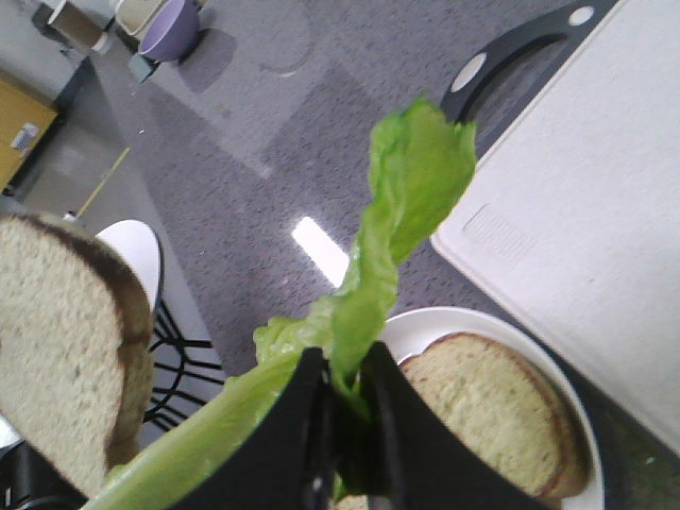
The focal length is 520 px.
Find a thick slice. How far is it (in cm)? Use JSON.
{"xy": [492, 398], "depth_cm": 26.7}
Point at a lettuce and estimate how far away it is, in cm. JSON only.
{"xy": [421, 154], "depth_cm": 12.0}
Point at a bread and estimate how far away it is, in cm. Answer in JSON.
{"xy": [77, 361], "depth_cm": 23.9}
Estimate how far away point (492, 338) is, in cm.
28.9
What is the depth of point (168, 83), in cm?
90.9
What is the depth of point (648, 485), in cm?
22.7
